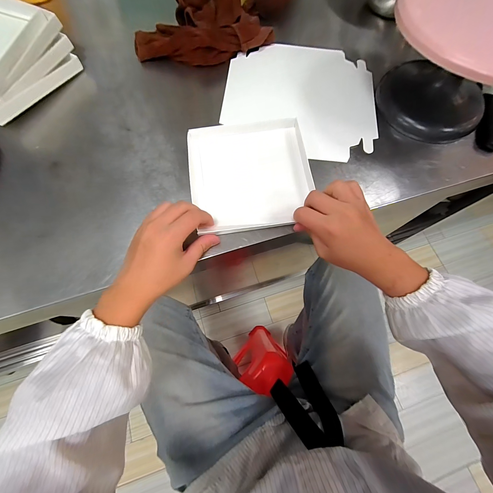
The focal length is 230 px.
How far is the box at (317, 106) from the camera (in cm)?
42.0
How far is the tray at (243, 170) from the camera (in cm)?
36.3
